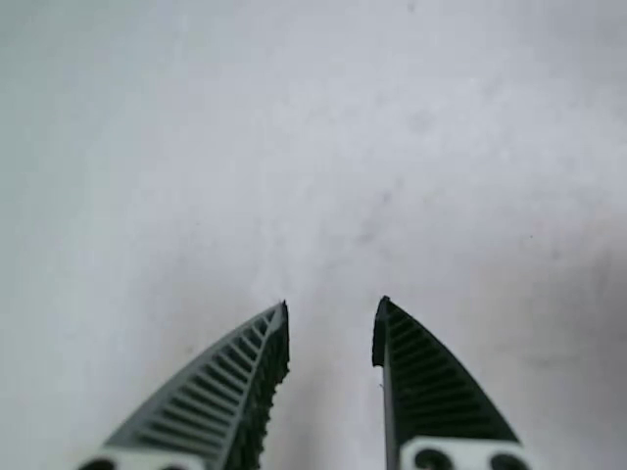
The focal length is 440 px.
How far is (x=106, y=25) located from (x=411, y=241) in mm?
286

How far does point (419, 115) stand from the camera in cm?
20.7

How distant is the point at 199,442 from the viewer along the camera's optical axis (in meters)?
0.080

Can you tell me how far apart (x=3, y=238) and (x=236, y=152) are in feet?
0.483

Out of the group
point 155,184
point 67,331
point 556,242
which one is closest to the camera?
point 556,242

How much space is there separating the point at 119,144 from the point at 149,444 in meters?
0.222

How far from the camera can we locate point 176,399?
9.0 centimetres

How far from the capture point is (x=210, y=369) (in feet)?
0.327

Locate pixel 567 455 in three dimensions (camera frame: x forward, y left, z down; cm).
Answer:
(13.5, -7.7, 6.7)

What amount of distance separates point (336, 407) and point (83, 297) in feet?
0.453

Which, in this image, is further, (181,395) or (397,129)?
(397,129)

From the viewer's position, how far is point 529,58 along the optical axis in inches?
7.98

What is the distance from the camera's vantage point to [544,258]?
16.2cm

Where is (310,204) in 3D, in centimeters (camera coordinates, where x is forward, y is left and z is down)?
(20.3, 0.2, -1.4)

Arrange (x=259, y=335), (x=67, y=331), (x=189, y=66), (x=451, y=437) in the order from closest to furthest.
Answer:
(x=451, y=437)
(x=259, y=335)
(x=67, y=331)
(x=189, y=66)

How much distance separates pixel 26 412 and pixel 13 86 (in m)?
0.246

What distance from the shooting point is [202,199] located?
0.224 m

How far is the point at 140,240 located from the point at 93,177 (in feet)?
0.202

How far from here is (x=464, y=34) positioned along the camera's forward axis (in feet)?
0.722

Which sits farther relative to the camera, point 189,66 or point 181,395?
point 189,66

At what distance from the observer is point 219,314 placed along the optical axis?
0.629 ft

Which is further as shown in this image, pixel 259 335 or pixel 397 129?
pixel 397 129

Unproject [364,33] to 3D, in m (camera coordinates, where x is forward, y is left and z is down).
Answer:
(0.242, -0.028, -0.110)
